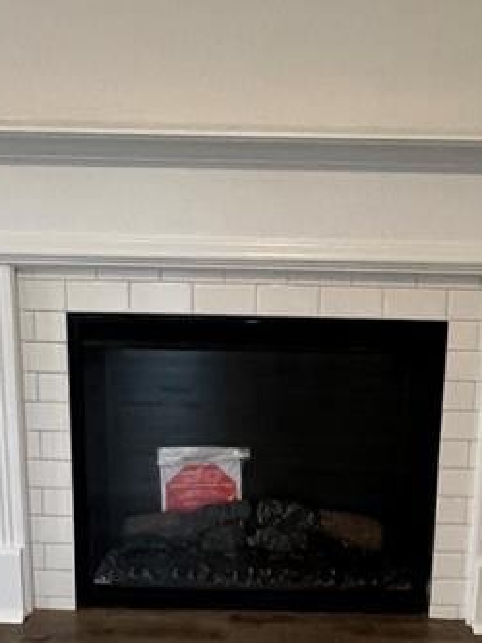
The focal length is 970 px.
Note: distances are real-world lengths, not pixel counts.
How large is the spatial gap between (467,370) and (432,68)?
0.71 meters

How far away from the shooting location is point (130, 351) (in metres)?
2.42

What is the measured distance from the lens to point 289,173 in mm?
2210

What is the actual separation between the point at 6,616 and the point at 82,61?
4.49 feet

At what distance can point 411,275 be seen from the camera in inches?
89.8

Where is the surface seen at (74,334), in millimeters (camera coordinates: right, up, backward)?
(-401, -32, -2376)

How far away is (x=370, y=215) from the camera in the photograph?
7.31 ft

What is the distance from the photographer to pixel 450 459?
7.77ft

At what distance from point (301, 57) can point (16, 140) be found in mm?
657

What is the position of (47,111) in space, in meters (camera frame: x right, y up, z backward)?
(-0.44, 0.48, -2.27)

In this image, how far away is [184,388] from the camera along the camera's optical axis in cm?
245

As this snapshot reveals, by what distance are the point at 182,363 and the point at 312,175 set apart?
57 cm

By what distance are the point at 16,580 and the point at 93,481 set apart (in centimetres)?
31

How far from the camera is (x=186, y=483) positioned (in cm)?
251

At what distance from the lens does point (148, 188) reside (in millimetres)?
2250

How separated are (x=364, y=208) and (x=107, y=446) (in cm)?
89

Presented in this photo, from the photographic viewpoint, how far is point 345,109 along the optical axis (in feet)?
7.31

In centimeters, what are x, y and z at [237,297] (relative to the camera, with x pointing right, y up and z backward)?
(-1, 6, -232)
